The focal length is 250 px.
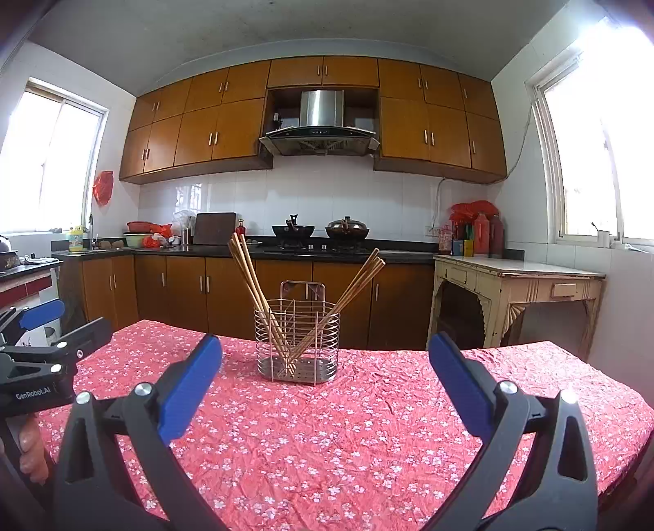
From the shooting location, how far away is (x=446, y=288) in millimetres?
1406

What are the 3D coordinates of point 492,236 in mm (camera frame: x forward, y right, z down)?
(1652, 1307, -236)

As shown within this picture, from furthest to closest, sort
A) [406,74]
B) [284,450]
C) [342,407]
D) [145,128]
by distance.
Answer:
[145,128], [406,74], [342,407], [284,450]

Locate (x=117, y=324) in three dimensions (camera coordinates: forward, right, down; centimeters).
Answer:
(141.5, -162.9, 45.1)

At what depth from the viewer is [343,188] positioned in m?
2.048

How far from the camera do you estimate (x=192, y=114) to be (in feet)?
5.509

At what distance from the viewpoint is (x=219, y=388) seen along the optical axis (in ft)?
1.175

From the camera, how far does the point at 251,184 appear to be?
209.2 centimetres

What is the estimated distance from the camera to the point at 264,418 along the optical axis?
0.984ft

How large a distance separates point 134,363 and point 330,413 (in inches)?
15.29

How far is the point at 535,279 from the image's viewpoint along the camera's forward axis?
0.695 m

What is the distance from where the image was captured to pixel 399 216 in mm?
2045

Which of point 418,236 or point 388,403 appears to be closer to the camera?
point 388,403

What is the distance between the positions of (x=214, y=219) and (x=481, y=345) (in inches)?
88.02

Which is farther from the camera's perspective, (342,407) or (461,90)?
(461,90)

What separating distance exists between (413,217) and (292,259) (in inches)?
44.71

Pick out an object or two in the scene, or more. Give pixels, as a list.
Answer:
- holder (297,339)

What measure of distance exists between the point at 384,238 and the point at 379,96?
1185mm
